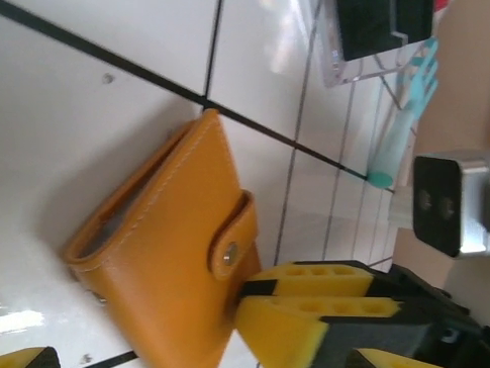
Query: Of two statements, 'the card holder at x=165, y=251 is left of the centre' and 'the card holder at x=165, y=251 is right of the centre', which is false, the second or the first?
Result: the second
Query: If this photo were cropped to just its right half, would most of the card holder at x=165, y=251 survive the crop?
Result: no
